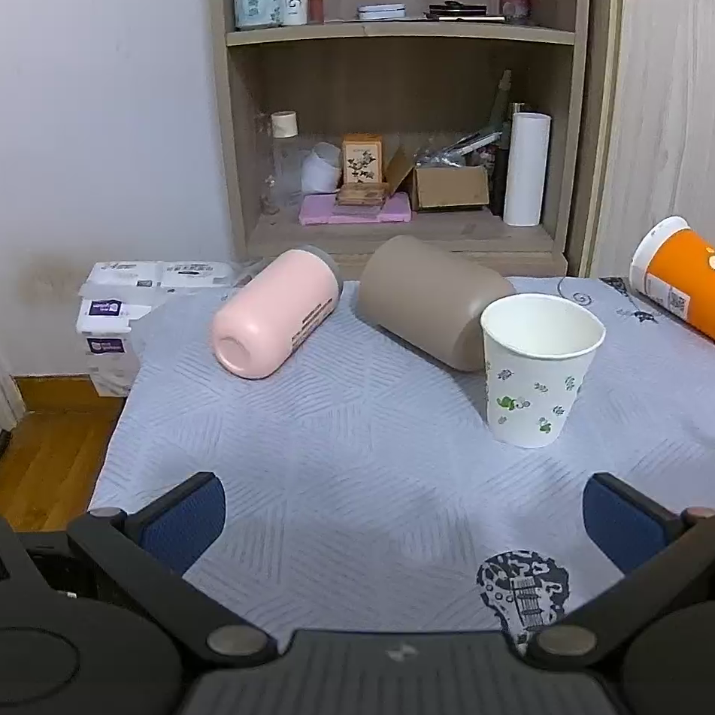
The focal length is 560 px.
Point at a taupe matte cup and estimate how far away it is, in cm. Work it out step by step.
Pixel: (429, 308)
Edges: (410, 345), (456, 252)
Size in the image = √((456 - 410)² + (345 - 252)²) = 104 px
Actual size ≈ 7.6 cm
Distance from the camera = focal length × actual size / size in the image = 560 × 7.6 / 104 = 40.9 cm
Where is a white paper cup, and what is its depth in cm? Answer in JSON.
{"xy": [538, 372], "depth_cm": 30.9}
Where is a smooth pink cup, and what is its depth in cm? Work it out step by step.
Pixel: (275, 312)
Edges: (247, 284), (304, 342)
Size in the image = √((304 - 247)² + (342 - 284)²) = 81 px
Actual size ≈ 6.0 cm
Distance from the camera = focal length × actual size / size in the image = 560 × 6.0 / 81 = 41.5 cm
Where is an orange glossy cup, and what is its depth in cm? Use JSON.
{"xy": [704, 289], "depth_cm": 43.4}
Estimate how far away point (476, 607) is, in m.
0.255
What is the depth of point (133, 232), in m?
1.134
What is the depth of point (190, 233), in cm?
114.5
